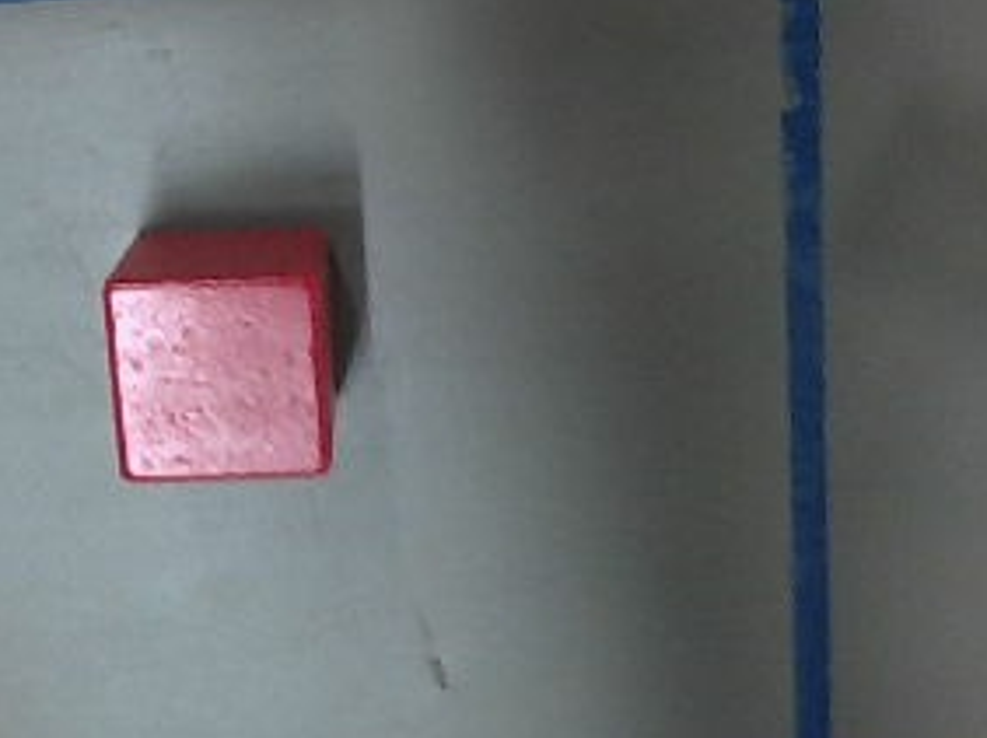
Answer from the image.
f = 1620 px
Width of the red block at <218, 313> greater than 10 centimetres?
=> no
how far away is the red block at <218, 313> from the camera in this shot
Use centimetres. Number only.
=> 36.6
